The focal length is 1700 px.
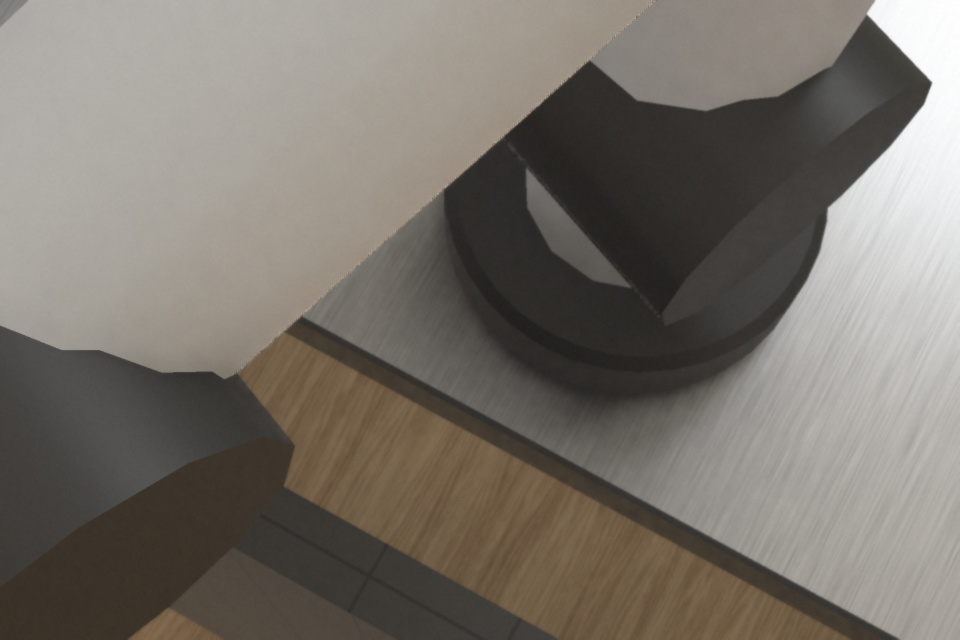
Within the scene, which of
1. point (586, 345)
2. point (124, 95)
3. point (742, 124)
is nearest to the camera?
point (124, 95)

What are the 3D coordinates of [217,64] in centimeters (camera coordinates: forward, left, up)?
(26.4, 4.1, 4.0)

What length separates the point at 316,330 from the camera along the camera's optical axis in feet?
1.86

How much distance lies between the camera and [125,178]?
0.27 metres

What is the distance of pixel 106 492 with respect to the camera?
0.870 ft

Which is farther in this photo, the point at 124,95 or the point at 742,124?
the point at 742,124

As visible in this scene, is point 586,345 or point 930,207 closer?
point 586,345

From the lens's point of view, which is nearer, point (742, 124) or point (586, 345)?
point (742, 124)

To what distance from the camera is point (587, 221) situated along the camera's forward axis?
0.45 meters

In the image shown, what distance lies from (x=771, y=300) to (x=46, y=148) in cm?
31.0

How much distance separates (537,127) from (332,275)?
0.16 m

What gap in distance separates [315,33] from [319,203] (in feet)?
0.09

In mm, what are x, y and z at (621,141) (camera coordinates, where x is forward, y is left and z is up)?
(426, -35, 45)

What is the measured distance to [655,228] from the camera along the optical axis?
0.43 meters

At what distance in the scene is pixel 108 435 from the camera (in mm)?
270

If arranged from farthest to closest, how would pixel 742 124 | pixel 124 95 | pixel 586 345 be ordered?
pixel 586 345 > pixel 742 124 > pixel 124 95

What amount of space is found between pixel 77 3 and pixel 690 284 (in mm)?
206

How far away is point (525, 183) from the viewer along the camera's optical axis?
1.788ft

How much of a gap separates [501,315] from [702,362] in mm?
65

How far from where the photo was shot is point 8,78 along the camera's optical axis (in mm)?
277

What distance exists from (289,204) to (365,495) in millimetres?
977

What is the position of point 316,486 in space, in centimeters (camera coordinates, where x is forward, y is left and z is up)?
(124.1, 11.9, -12.2)

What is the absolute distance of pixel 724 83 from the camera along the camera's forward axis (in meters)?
0.40
